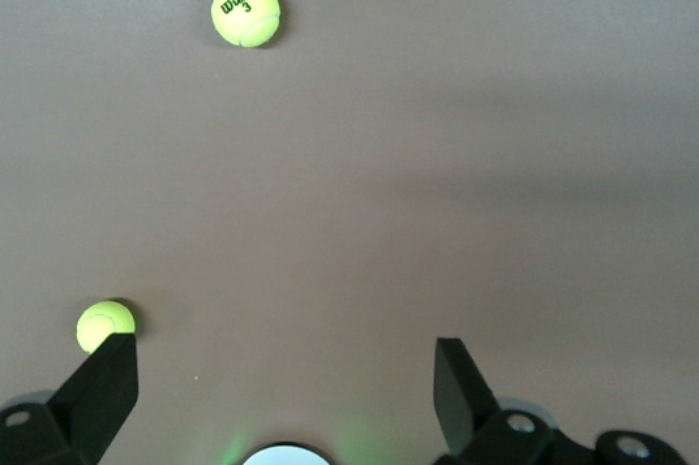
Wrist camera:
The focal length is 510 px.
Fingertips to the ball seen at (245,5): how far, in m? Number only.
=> 0.402
